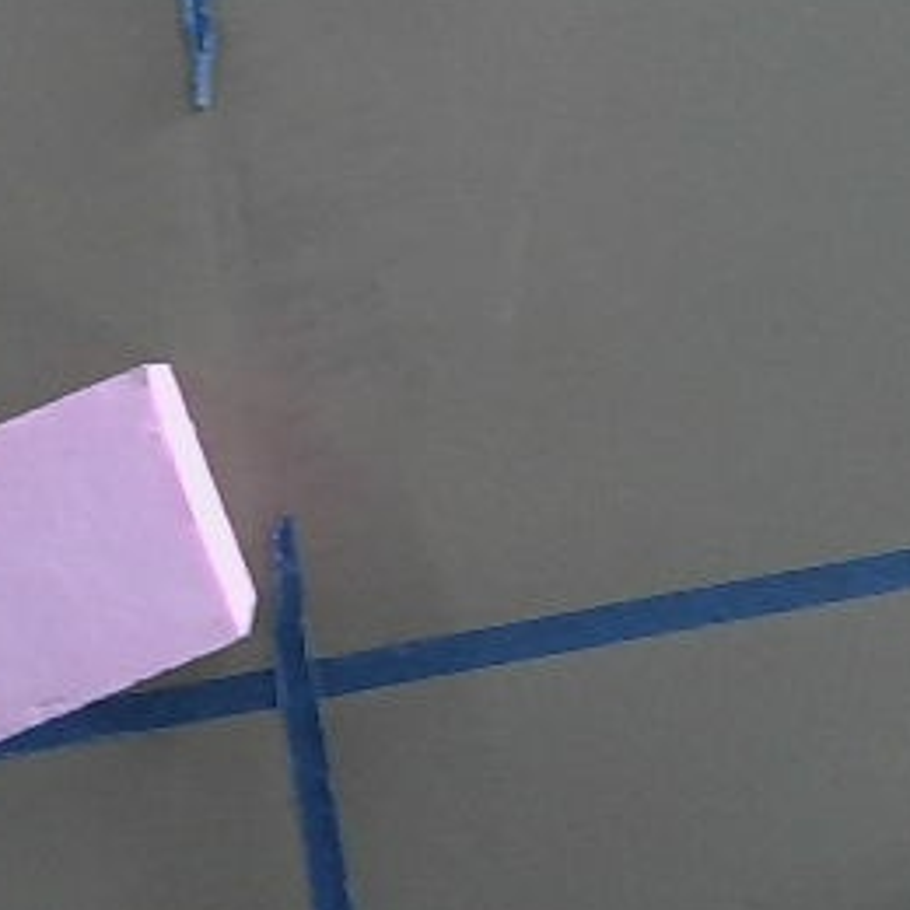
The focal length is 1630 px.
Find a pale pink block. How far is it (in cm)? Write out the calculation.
Position in the image: (68, 537)
Edge pixels: (18, 416), (126, 686)
Span in the image = √((126 - 18)² + (686 - 416)²) = 291 px
True span ≈ 6.1 cm
Distance from the camera = focal length · true span / span in the image = 1630 · 6.1 / 291 = 34.2 cm
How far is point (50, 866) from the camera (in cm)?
39.8
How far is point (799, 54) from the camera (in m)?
0.419
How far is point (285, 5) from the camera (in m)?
0.415
